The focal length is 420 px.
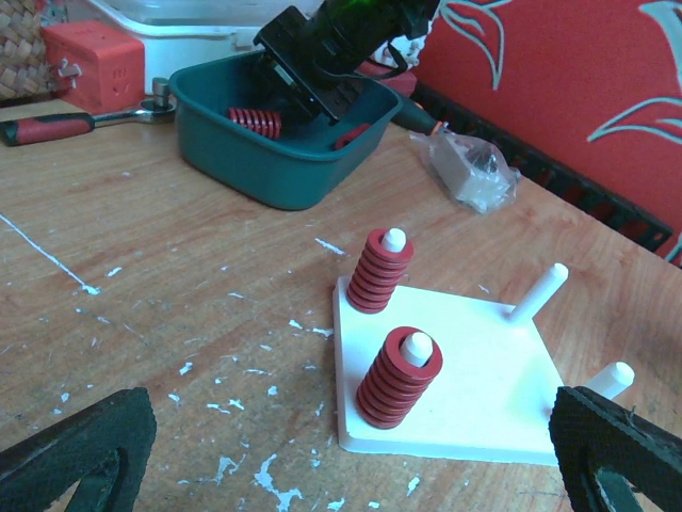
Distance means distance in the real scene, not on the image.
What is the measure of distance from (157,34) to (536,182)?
0.538 metres

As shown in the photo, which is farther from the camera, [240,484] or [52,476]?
[240,484]

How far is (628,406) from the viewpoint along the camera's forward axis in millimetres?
309

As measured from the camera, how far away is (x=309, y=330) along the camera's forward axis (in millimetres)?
274

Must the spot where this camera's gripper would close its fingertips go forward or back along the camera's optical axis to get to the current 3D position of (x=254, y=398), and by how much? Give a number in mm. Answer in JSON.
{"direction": "forward", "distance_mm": 132}

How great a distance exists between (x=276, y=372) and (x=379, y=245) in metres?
0.097

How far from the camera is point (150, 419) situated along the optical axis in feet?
0.314

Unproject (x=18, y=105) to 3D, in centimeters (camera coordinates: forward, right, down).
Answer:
(35.4, -28.5, -13.5)

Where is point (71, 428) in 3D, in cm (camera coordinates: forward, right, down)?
(7.1, -4.8, 2.9)

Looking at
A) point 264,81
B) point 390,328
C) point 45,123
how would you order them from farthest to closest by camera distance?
point 264,81
point 45,123
point 390,328

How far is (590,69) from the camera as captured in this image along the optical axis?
0.575m

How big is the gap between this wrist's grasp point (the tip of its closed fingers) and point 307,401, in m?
0.149

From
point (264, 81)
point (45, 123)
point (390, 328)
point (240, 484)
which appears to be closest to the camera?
point (240, 484)

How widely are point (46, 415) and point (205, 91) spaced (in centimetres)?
29.5

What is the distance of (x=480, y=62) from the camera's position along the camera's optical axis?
66.1cm

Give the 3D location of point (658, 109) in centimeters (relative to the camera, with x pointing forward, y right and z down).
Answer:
(54.6, 41.2, -20.2)

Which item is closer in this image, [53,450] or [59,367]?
[53,450]

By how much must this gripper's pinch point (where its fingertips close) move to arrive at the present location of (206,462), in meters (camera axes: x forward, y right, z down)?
(0.101, -0.069, 0.062)

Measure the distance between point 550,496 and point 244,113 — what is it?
0.386 metres

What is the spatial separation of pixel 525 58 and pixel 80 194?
618 millimetres

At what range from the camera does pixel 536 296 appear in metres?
0.291

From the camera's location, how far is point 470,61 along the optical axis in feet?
2.198

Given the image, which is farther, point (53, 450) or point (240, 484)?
point (240, 484)

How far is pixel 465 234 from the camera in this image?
1.391ft

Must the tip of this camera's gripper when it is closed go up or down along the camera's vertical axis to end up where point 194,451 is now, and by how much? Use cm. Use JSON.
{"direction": "down", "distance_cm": 5.8}

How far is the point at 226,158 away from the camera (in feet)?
1.090

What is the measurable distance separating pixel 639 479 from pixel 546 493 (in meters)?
0.208
